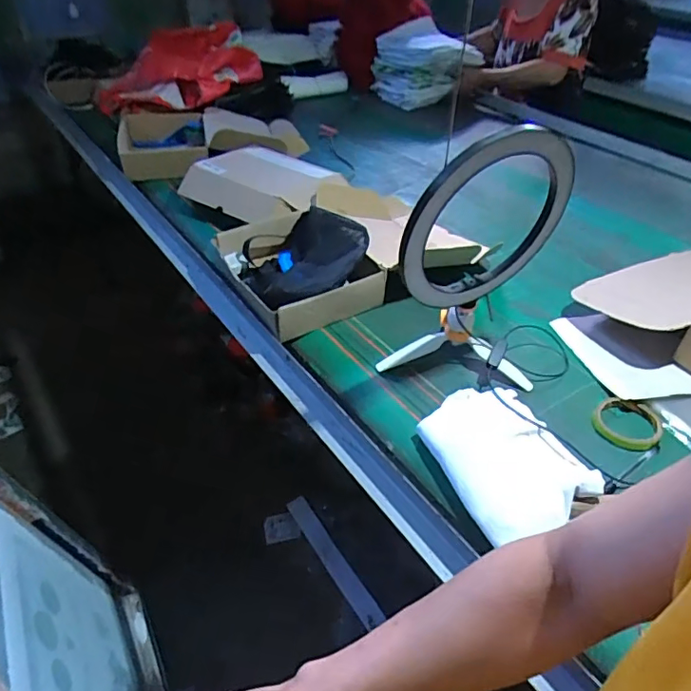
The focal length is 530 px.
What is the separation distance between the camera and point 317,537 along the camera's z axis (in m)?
1.520

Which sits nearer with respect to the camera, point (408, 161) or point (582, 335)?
point (582, 335)

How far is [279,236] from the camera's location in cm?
100.5

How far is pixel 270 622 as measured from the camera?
1374 mm

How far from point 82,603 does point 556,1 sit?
239.1 centimetres

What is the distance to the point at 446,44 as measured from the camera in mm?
1590

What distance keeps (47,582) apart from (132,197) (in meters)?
0.797

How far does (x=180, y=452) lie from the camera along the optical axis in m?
1.653

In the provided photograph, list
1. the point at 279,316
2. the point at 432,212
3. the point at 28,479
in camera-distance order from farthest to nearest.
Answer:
the point at 28,479 → the point at 279,316 → the point at 432,212

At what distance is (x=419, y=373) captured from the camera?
80.7cm

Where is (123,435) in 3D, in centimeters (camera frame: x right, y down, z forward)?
(-68.5, 28.0, 165.3)

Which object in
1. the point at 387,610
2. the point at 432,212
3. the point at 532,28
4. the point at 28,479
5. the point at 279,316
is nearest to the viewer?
the point at 432,212

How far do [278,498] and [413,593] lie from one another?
0.480 metres

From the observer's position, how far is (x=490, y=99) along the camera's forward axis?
1.734 metres

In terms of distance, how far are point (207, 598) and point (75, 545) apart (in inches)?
16.04

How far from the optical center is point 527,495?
0.637m

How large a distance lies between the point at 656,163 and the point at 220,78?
1.193 m

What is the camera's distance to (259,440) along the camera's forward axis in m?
1.628

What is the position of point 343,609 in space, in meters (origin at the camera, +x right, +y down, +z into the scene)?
(-0.005, 0.697, 1.385)

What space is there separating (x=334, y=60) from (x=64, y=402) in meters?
1.428

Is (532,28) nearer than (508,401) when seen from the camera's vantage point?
No

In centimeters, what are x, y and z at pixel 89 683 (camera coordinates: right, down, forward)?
(-45.2, 60.0, 93.9)

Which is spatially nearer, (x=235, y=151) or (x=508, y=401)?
(x=508, y=401)
